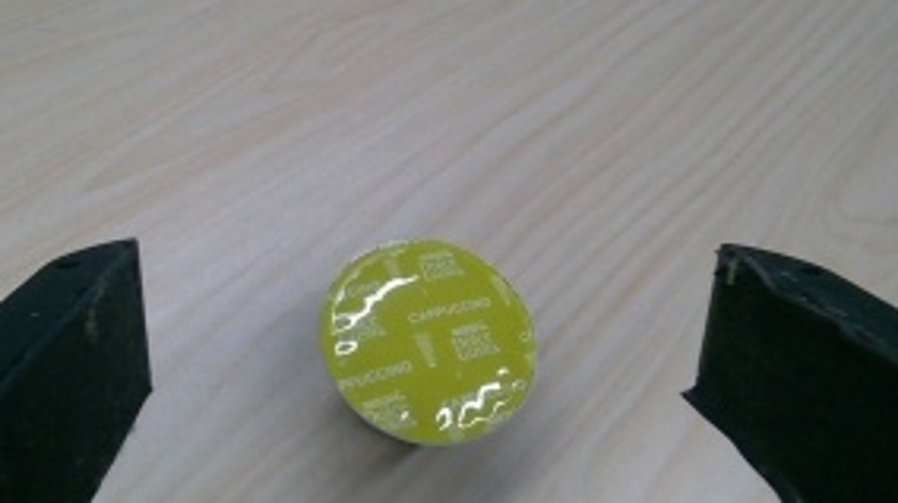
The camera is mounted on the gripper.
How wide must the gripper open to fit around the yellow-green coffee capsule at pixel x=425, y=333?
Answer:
5 cm
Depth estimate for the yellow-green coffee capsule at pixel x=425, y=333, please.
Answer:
16 cm
